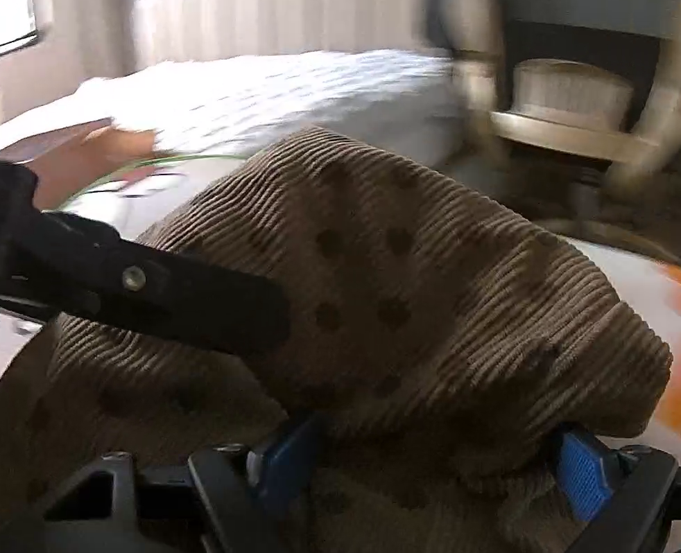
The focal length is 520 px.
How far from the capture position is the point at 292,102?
2.614ft

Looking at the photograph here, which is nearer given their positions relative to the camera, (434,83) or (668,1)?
(668,1)

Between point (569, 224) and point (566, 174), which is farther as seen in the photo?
point (569, 224)

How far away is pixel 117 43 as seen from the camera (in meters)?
2.394

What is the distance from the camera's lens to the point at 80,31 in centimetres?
225.0

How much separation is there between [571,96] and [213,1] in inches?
50.72

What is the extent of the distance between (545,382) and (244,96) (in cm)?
88.8

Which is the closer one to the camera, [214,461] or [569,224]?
[214,461]

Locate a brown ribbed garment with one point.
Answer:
(415, 310)

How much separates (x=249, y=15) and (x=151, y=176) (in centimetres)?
130.2

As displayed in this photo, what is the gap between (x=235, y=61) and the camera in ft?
4.622

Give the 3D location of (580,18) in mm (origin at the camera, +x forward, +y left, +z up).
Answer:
(785, -414, 482)

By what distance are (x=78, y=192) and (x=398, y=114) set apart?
0.521 m

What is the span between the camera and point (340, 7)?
1.341m

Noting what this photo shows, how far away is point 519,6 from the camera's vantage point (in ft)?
2.770

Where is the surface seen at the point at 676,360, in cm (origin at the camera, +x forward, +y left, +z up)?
(18.8, -14.5, -3.6)

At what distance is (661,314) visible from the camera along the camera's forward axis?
21.3cm

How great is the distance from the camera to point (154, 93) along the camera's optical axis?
44.39 inches
